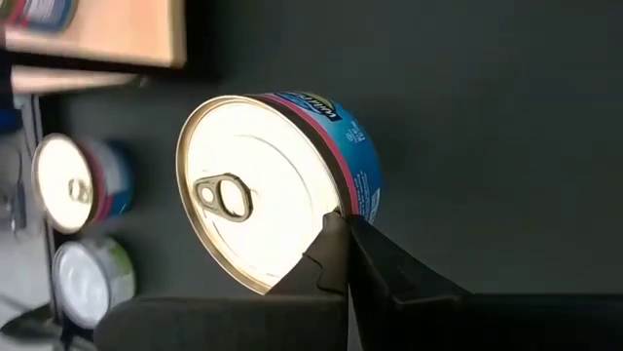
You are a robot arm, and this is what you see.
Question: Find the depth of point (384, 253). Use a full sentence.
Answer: The range from the camera to point (384, 253) is 7.5 centimetres.

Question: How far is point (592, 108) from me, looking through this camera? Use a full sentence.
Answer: Looking through the camera, point (592, 108) is about 16.5 centimetres away.

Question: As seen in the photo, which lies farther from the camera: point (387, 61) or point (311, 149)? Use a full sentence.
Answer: Out of point (387, 61) and point (311, 149), the one further from the camera is point (387, 61).

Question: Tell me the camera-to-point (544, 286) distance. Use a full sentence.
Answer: The camera is separated from point (544, 286) by 18.3 centimetres.

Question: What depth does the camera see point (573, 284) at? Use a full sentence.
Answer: Point (573, 284) is at a depth of 17.7 centimetres.

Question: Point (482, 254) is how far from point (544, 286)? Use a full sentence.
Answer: A straight line from point (544, 286) to point (482, 254) would be 3.7 centimetres long.

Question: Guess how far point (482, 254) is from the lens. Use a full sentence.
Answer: From where the picture was taken, point (482, 254) is about 19.4 centimetres away.

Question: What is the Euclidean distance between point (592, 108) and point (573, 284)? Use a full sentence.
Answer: A straight line from point (592, 108) to point (573, 284) would be 9.8 centimetres long.

